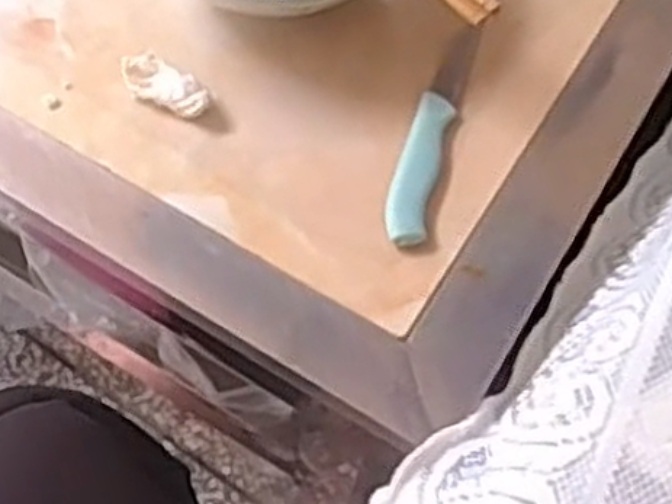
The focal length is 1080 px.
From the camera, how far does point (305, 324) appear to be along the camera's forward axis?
1.561 feet

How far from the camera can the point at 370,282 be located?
488mm

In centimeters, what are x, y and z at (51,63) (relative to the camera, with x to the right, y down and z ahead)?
(-14.5, -9.6, 53.2)

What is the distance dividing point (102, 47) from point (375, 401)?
22.8cm

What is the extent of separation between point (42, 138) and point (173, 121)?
0.064m

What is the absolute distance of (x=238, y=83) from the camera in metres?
0.536

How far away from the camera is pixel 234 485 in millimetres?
974

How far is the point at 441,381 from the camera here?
0.469 meters

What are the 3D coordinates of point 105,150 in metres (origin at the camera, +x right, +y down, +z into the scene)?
(-0.111, -0.049, 0.509)

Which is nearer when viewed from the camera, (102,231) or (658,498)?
(658,498)

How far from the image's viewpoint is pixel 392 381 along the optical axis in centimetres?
46.6

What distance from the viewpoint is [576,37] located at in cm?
57.4

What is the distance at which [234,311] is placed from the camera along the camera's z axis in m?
0.474

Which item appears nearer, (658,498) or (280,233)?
(658,498)

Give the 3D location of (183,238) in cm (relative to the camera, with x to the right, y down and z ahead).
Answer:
(-7.0, -0.6, 48.9)

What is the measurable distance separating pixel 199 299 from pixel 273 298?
0.107ft

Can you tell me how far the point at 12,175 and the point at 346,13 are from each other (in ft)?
0.633

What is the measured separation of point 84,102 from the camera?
52.2 centimetres

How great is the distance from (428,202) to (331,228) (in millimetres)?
46

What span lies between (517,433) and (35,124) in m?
0.262
